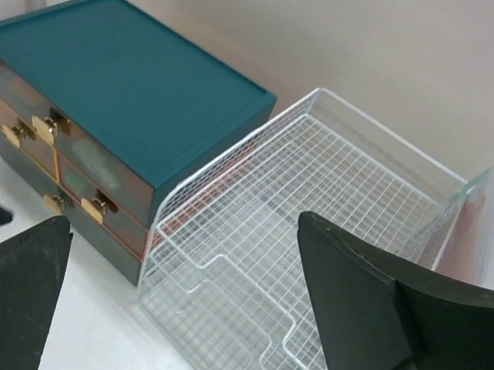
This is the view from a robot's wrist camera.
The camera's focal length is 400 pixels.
The teal box at [130, 103] — how far ahead of the fingertips along the approach axis? 26.9 cm
teleop check: sideways distance from claw to the teal box at [130, 103]? left 7.0 cm
